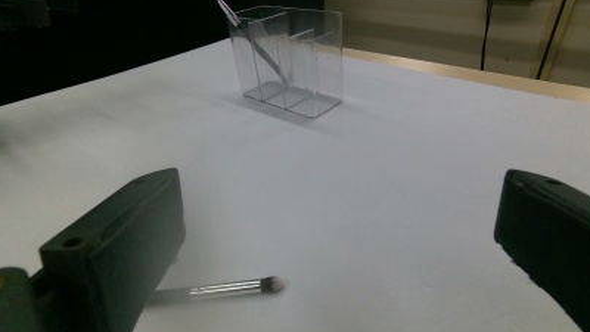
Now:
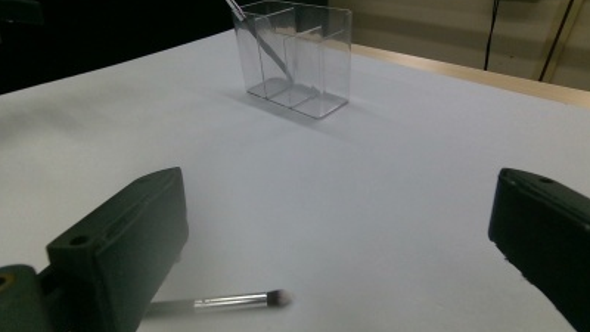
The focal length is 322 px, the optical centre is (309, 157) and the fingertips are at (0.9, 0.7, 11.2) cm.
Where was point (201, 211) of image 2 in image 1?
[197, 208]
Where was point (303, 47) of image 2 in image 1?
[296, 50]
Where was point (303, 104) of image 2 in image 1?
[297, 105]
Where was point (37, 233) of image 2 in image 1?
[38, 232]
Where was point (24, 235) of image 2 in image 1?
[25, 234]
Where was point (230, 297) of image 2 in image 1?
[225, 284]
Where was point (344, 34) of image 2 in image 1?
[335, 35]
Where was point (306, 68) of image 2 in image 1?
[299, 70]
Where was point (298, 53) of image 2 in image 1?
[292, 56]
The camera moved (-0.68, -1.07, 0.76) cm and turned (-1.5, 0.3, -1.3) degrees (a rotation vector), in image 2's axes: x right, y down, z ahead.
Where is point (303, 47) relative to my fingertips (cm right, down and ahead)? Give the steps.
Same point in image 1: (296, 50)
Lens distortion: small
Corrected for the turn = (296, 50) rotated by (1.5, -0.3, 1.3) degrees = (297, 40)
Parallax in y = 40 - 47 = -7 px, too small to triangulate
Estimated depth: about 30.9 cm
Right of the camera = (x - centre x) * depth / focal length = (303 - 309) * 30.9 / 322 = -0.6 cm
Down from the camera = (y - centre y) * depth / focal length = (47 - 157) * 30.9 / 322 = -10.6 cm
Offset = (right, down, depth) - fingertips = (-0.6, -10.6, 30.9) - (0.9, 0.7, 11.2) = (-1.5, -11.3, 19.7) cm
Between the fingers? no
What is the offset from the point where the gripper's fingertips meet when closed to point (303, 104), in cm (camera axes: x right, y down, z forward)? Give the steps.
Same point in image 1: (297, 105)
Lens distortion: small
Corrected for the turn = (297, 105) rotated by (1.5, -0.3, 1.3) degrees = (297, 96)
Parallax in y = 96 - 104 = -8 px, too small to triangulate
Estimated depth: about 34.9 cm
Right of the camera = (x - centre x) * depth / focal length = (303 - 309) * 34.9 / 322 = -0.7 cm
Down from the camera = (y - centre y) * depth / focal length = (104 - 157) * 34.9 / 322 = -5.7 cm
Offset = (right, down, depth) - fingertips = (-0.7, -5.7, 34.9) - (0.9, 0.7, 11.2) = (-1.6, -6.4, 23.7) cm
Between the fingers? no
